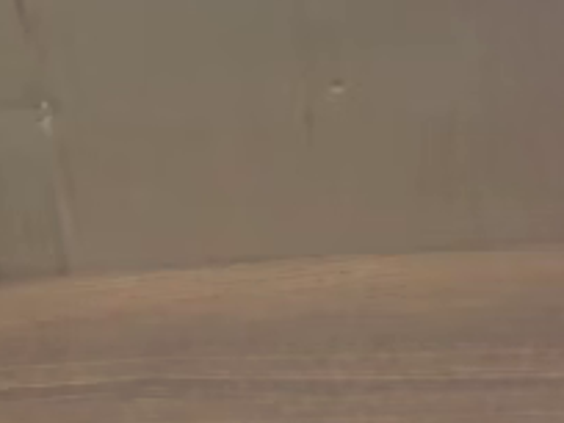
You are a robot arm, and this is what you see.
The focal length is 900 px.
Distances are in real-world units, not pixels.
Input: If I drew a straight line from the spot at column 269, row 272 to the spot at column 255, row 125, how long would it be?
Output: roughly 100 millimetres
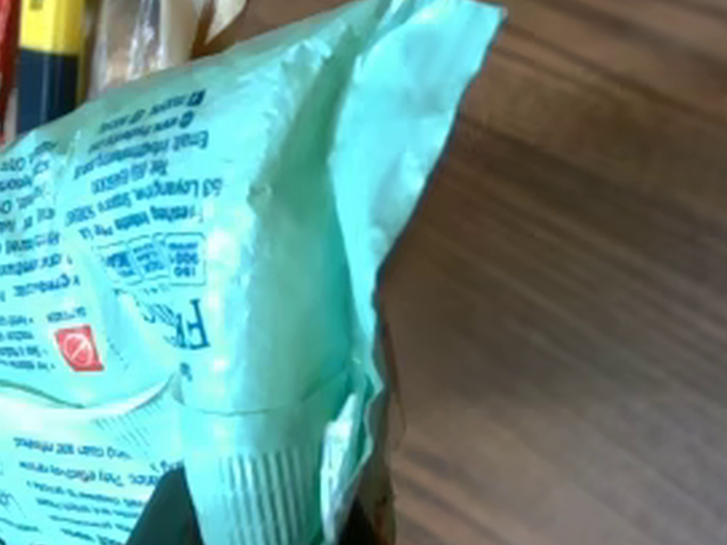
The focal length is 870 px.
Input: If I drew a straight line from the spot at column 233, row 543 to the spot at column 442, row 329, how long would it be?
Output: roughly 165 millimetres
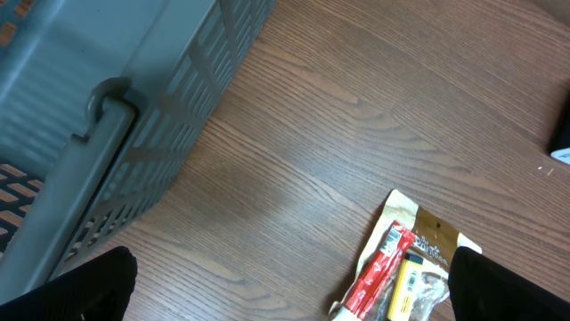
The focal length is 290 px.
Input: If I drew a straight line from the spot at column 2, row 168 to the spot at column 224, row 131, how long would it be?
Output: roughly 242 millimetres
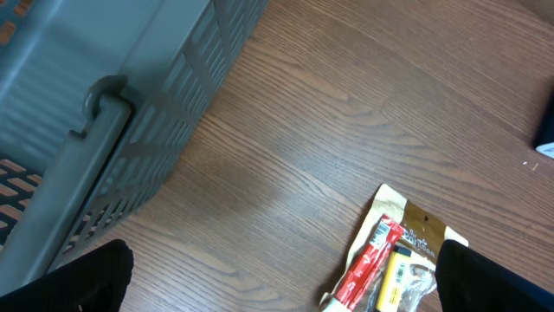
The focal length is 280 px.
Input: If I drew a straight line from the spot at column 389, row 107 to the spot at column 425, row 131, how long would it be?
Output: roughly 63 millimetres
